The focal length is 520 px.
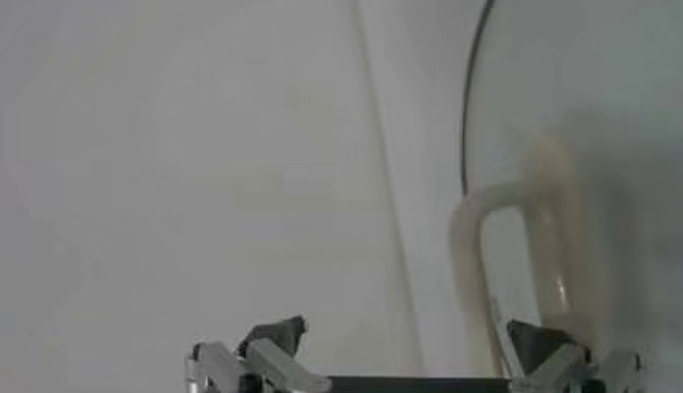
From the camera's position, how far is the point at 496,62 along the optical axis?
0.854ft

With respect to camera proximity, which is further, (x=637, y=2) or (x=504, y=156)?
(x=504, y=156)

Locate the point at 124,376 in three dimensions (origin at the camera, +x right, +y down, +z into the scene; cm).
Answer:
(-21.1, 17.6, 52.7)

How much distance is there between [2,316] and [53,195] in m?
0.122

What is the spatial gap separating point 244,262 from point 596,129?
39.7cm

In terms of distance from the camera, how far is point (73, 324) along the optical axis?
1.702ft

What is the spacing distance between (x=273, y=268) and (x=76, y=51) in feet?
0.893

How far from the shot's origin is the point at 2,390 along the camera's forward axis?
1.694 ft

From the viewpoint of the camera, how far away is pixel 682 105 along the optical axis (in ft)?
0.512

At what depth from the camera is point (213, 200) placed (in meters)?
0.524

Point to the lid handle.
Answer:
(514, 263)

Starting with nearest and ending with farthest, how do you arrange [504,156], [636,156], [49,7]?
[636,156] < [504,156] < [49,7]

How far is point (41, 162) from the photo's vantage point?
1.658 ft

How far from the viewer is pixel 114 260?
1.702ft

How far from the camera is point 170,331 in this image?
0.529 meters

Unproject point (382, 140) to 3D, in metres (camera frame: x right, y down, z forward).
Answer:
(0.042, -0.056, 0.525)

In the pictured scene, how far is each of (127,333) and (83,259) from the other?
0.083 metres

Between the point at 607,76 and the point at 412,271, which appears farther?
the point at 412,271
